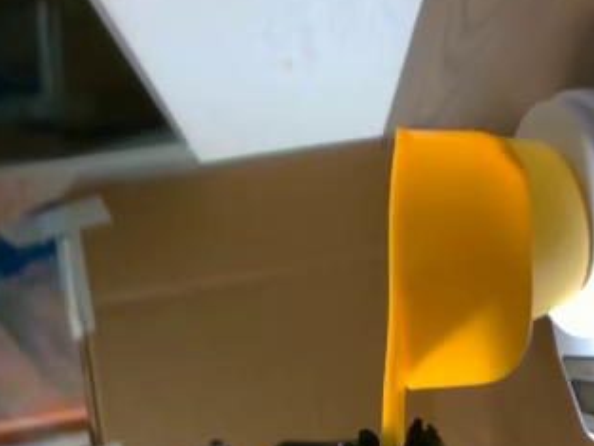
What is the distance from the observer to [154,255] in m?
1.162

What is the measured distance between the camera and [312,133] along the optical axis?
1.126 metres

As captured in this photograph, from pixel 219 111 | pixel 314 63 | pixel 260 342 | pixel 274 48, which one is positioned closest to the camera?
pixel 274 48

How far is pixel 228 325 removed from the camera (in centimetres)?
113.1

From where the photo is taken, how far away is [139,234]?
3.839 ft

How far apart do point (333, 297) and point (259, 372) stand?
19.1 cm

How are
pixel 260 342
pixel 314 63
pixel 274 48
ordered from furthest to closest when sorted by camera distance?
pixel 260 342
pixel 314 63
pixel 274 48

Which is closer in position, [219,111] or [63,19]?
[219,111]

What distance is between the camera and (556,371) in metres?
0.477

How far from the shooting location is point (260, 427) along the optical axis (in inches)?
42.92

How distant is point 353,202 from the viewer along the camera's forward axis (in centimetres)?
117.2

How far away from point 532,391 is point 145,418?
76.5 cm

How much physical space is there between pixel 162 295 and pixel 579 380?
871 mm

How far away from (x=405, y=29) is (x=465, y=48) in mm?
220

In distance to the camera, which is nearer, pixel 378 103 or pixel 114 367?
pixel 378 103

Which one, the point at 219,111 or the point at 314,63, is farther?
the point at 219,111

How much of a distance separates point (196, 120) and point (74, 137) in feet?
0.926

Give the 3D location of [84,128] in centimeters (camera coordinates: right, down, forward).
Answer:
(-37.4, -16.7, 117.1)

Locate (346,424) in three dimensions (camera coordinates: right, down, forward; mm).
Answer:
(90, 362, 1084)

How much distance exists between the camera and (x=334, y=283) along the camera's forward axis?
1.140 m

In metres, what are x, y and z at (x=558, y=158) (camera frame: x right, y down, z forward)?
(0.142, -0.035, 0.322)

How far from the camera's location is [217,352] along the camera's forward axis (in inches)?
44.16

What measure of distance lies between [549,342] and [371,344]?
0.642 metres
